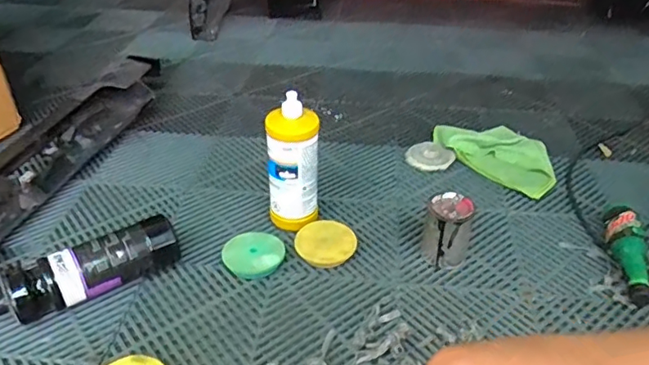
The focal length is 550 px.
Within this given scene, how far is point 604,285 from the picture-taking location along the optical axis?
2.720 ft

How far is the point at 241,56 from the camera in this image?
5.177 ft

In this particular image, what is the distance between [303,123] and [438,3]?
1.116 m

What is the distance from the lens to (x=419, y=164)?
108.1 centimetres

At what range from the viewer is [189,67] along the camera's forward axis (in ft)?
4.701

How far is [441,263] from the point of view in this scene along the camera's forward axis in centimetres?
86.8

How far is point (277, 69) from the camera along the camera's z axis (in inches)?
58.37

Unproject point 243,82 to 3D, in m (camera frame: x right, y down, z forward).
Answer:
(-0.209, -0.257, 1.403)

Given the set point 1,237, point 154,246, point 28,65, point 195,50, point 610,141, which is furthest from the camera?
point 195,50

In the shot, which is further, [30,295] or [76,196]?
[76,196]

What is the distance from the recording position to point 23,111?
1.207m

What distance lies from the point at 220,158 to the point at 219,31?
681 millimetres

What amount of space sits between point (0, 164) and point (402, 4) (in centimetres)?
136.3

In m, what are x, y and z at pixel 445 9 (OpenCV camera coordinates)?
(0.388, -0.556, 1.758)

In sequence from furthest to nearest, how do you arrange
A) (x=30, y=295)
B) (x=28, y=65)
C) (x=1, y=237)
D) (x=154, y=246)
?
(x=28, y=65), (x=1, y=237), (x=154, y=246), (x=30, y=295)

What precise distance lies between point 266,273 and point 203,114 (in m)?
0.539

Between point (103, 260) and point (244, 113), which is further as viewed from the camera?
point (244, 113)

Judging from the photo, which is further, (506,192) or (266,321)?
(506,192)

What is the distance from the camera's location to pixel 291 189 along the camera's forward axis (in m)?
0.884

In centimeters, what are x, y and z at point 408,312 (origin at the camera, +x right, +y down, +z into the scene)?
(12.2, 18.9, 79.5)

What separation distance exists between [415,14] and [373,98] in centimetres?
65.0

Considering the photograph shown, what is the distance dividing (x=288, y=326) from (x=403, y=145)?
513mm

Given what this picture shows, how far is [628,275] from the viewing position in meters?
0.812
